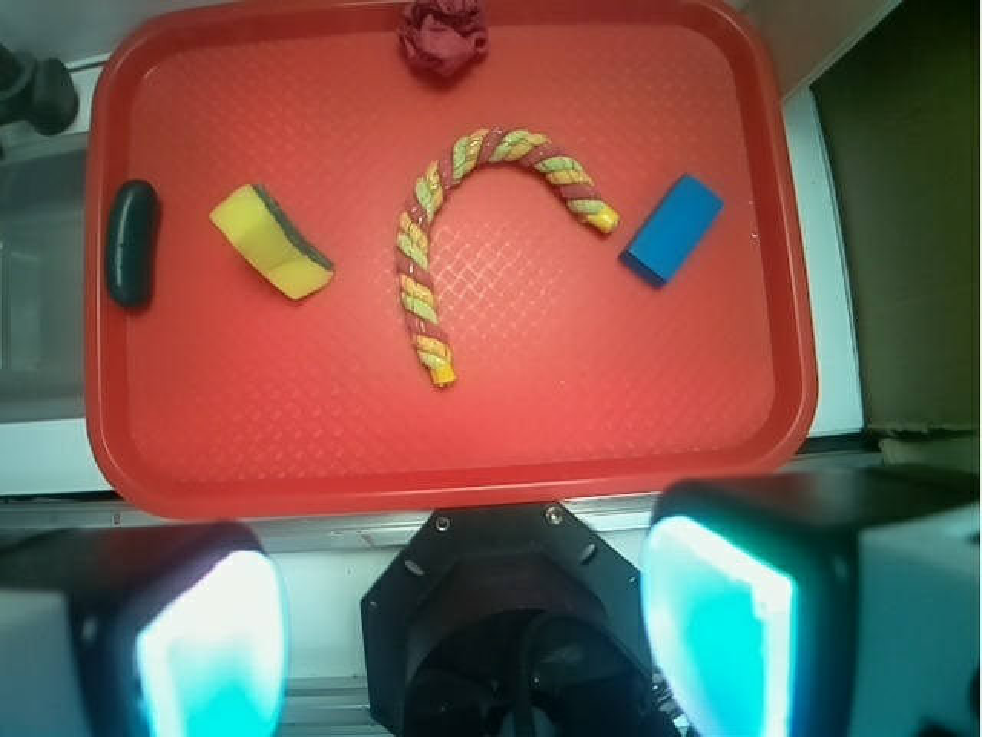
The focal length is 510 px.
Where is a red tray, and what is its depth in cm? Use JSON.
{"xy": [462, 446], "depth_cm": 28.0}
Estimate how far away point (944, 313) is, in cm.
23.2
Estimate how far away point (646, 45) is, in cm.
29.5
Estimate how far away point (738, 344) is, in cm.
28.5
